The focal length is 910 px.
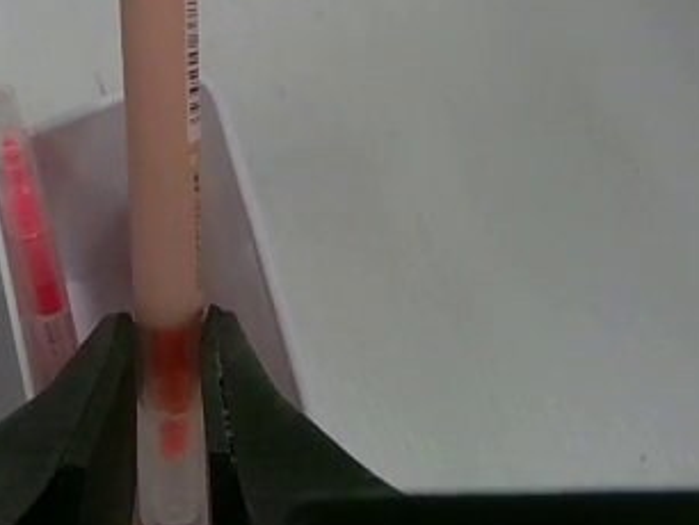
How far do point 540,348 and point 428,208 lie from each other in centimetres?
6.0

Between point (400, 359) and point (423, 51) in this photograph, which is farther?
point (423, 51)

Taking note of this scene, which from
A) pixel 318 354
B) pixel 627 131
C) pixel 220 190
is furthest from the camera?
pixel 627 131

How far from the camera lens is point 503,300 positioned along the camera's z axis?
319 mm

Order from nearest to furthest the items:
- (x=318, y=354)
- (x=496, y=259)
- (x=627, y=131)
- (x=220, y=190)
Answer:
1. (x=220, y=190)
2. (x=318, y=354)
3. (x=496, y=259)
4. (x=627, y=131)

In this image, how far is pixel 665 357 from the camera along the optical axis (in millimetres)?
327

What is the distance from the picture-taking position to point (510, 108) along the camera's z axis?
34.0 cm

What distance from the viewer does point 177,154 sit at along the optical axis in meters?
0.128

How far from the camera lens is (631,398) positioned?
32.0 cm

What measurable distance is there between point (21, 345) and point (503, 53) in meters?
0.235

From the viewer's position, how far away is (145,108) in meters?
0.125

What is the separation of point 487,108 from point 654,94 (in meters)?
0.067

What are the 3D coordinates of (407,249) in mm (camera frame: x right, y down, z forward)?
(19, -5, 315)

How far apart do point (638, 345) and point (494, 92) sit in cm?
10.2

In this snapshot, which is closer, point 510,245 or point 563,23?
point 510,245

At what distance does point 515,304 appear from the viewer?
0.319m

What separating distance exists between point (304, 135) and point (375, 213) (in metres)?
0.037

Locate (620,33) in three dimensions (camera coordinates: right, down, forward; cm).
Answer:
(10.2, -8.8, 36.1)

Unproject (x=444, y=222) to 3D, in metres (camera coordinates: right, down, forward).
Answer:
(0.032, -0.014, 0.321)

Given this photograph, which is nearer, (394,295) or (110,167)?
(110,167)

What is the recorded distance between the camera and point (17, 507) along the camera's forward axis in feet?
0.229

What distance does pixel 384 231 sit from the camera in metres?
0.315

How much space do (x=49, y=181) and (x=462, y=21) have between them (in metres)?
0.205
